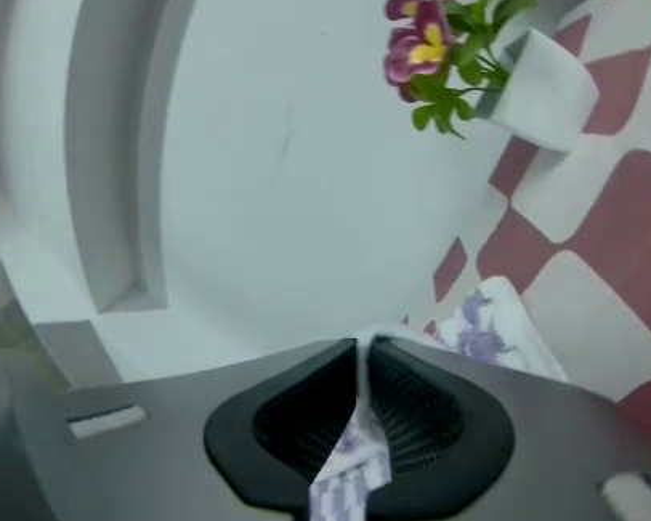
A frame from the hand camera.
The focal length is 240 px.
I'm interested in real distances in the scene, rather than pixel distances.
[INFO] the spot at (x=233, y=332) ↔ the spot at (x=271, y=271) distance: 26.1 centimeters
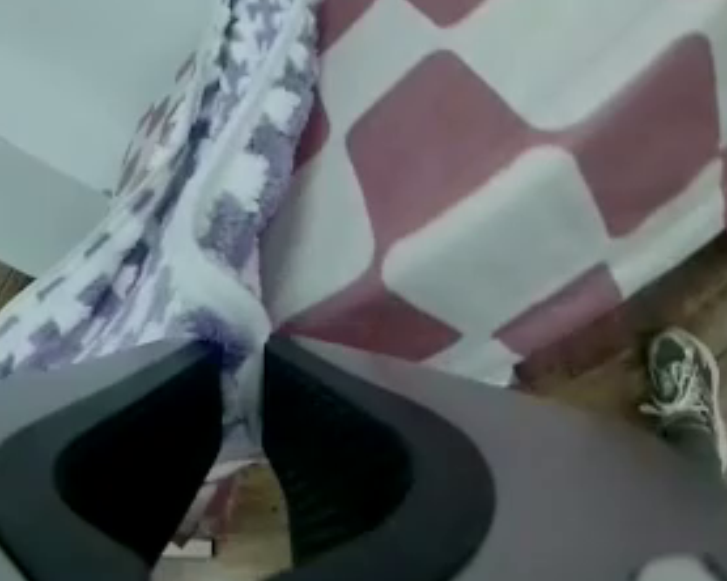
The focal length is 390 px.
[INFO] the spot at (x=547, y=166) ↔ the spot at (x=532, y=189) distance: 0.9 centimeters
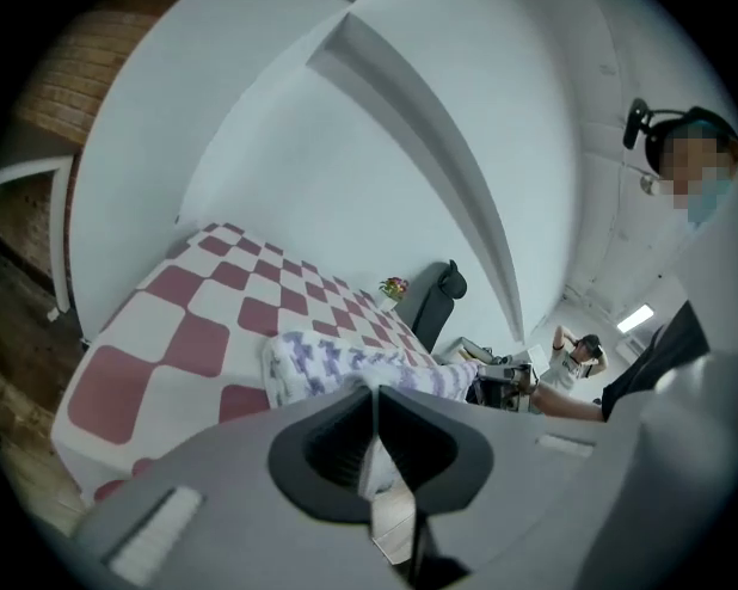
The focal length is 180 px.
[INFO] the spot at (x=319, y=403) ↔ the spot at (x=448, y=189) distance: 95.0 centimeters
